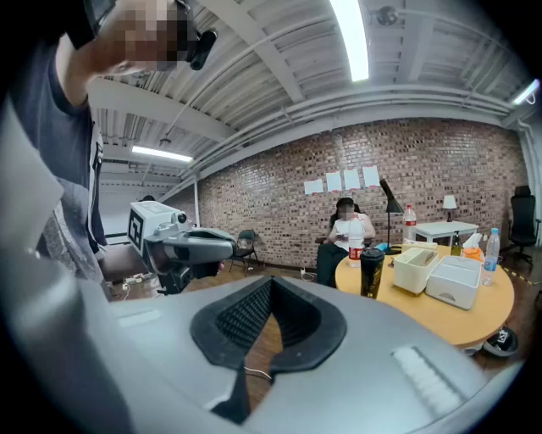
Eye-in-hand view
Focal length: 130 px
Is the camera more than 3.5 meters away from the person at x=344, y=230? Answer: nope
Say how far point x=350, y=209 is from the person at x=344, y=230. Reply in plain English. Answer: Measured in 3D, the distance from point x=350, y=209 to the person at x=344, y=230 is 0.27 meters.
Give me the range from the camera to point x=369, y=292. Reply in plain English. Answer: In camera coordinates, point x=369, y=292 has a depth of 0.36 meters.
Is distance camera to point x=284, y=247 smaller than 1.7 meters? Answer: nope
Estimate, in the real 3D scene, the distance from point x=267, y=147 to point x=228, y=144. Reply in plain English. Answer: In the real scene, point x=267, y=147 and point x=228, y=144 are separated by 0.86 meters, point to point.
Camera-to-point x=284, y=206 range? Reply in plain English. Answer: The distance from the camera to point x=284, y=206 is 2.33 meters.
